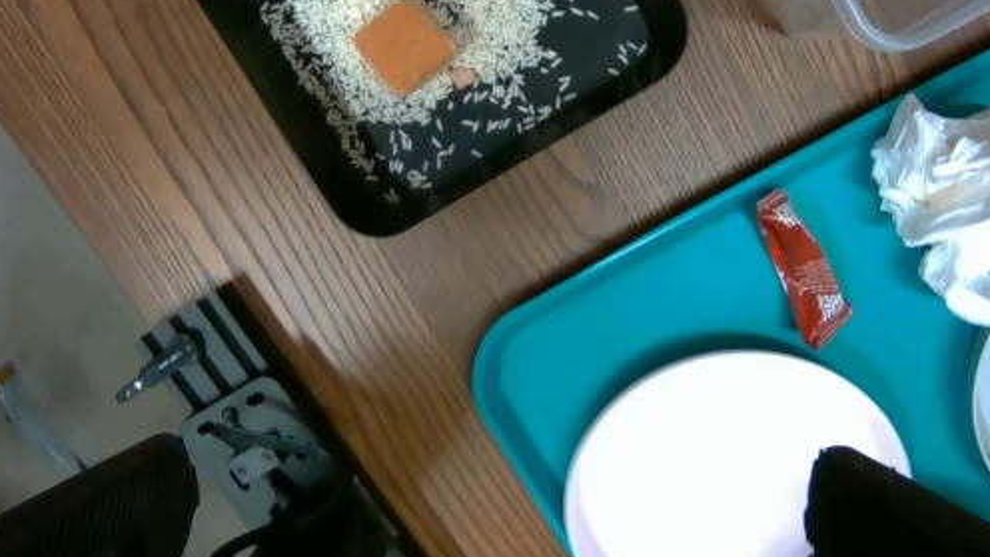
Would moving the orange cube @ (406, 42) a bit to the left, as the camera sees it, bring it sideways closer to the red candy wrapper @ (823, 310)?
no

To drag the orange cube @ (406, 42) away from the red candy wrapper, should I pull it leftward in the picture?
yes

Which direction, left or right, would a camera pan that heads away from the teal tray @ (681, 298)?
left

